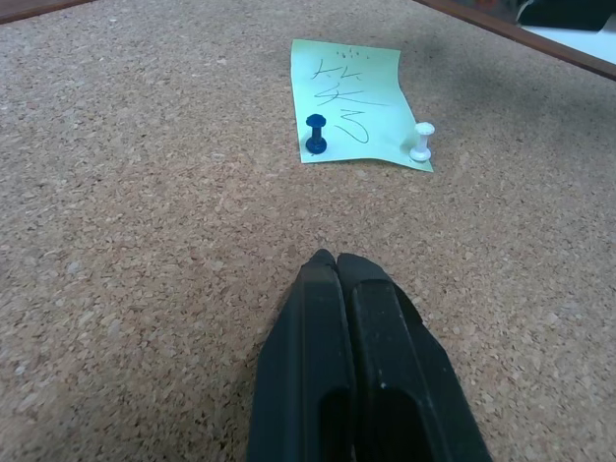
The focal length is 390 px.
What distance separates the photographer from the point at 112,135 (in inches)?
5.07

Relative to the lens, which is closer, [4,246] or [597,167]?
[4,246]

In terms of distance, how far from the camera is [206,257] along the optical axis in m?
0.104

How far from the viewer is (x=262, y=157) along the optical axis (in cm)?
13.3

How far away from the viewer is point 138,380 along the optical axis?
0.082m

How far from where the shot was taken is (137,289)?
0.312ft

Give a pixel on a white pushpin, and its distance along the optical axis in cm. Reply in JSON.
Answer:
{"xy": [421, 142], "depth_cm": 14.0}

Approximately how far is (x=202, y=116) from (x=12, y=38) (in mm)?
91

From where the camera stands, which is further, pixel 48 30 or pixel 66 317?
pixel 48 30

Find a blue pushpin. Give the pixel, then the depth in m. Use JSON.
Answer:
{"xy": [316, 134], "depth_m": 0.133}

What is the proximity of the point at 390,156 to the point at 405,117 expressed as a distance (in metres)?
0.030

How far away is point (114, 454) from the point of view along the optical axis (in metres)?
0.073

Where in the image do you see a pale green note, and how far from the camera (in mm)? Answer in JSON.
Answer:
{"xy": [349, 100], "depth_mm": 164}

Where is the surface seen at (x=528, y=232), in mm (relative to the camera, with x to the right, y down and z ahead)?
(75, 1, 131)

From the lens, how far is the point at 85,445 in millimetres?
73

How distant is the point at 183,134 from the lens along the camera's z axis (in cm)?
13.4

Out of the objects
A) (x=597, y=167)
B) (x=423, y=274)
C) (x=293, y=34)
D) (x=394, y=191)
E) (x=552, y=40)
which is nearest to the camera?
(x=423, y=274)

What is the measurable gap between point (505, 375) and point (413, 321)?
41 mm

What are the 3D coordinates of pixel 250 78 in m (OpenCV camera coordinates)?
(-0.024, -0.065, 0.164)

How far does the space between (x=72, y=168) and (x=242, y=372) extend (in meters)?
0.082
